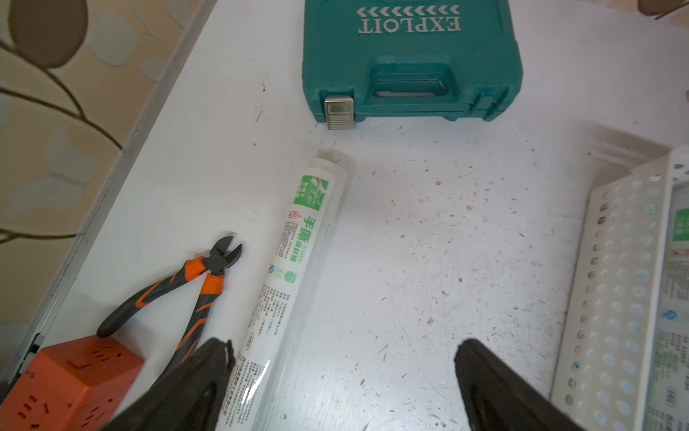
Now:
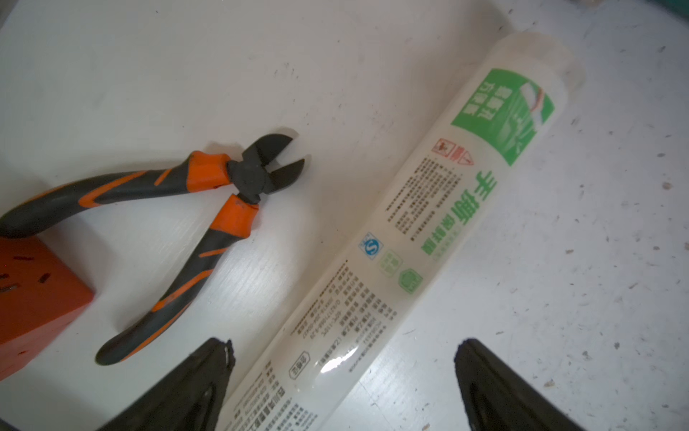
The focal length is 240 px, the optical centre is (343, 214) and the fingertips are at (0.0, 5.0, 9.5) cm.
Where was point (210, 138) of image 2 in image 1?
[192, 252]
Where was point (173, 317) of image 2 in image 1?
[188, 350]
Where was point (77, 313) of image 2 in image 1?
[136, 372]
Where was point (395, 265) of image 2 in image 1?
[281, 272]
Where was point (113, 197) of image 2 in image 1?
[151, 296]
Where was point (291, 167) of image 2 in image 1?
[235, 250]
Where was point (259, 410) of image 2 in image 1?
[236, 375]
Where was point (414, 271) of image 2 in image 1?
[290, 271]
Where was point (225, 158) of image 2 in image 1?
[201, 258]
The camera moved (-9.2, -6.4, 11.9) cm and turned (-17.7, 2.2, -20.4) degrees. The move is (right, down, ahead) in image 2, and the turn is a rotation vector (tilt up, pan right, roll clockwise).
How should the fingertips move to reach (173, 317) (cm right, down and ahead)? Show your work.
In image 1: (188, 350)
Lens distortion: small
With the camera's turn undone = (188, 350) rotated by (17.7, -2.2, 20.4) degrees = (165, 210)
Parallax in y = 210 - 317 = -107 px
Pixels from centre = 210 - 214 = -4 px
Depth = (focal length × move down - pixels from centre × move ahead) / parallax = (240 × (-6.4) - (-4) × 11.9) / (-107) = (-1536 - (-47.6)) / (-107) = -1488.4 / (-107) = 13.9 cm
Right of the camera ≈ -9.9 cm
Down from the camera ≈ 5.6 cm
Offset = (right, down, depth) - fingertips = (-9.9, 5.6, 13.9) - (0.0, 5.0, 9.5) = (-9.9, 0.6, 4.4) cm
Is that point where the fingertips would close? no
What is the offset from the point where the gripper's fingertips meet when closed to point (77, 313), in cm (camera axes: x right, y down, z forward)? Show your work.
In image 1: (136, 372)
Lens distortion: small, but non-square pixels can throw off triangulation
Estimated depth ≈ 13.9 cm
Right of the camera ≈ -15.5 cm
Down from the camera ≈ 5.4 cm
Offset = (right, down, depth) - fingertips = (-15.5, 5.4, 13.9) - (0.0, 5.0, 9.5) = (-15.5, 0.4, 4.4) cm
Is that point where the fingertips would close? no
